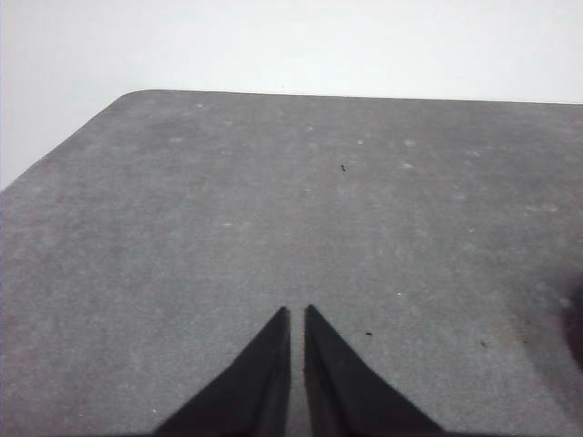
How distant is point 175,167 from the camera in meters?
0.467

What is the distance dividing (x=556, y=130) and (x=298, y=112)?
0.373m

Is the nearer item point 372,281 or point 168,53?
point 372,281

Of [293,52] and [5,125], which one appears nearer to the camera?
[293,52]

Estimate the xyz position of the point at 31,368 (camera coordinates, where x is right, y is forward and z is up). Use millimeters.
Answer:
(-151, 244, -87)

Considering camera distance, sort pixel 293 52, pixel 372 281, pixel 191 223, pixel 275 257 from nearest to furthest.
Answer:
pixel 372 281
pixel 275 257
pixel 191 223
pixel 293 52

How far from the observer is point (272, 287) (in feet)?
1.001

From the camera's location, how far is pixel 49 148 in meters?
0.759

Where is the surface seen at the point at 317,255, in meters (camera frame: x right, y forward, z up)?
(0.022, 0.338, -0.031)

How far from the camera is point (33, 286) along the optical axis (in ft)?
0.990

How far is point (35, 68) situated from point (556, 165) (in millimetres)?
780

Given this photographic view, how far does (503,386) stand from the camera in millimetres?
239

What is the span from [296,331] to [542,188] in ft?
1.099

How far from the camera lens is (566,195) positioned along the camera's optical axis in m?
0.433

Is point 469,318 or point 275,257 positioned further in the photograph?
point 275,257

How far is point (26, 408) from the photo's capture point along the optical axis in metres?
0.223

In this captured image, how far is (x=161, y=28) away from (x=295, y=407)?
24.33 inches

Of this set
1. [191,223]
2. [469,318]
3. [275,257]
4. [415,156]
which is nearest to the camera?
[469,318]

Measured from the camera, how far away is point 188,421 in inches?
2.76

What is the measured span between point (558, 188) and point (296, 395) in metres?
0.379

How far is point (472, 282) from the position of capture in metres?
0.314

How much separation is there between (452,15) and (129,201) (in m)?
0.551

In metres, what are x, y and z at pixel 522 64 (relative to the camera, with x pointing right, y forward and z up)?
(0.377, 0.674, 0.252)
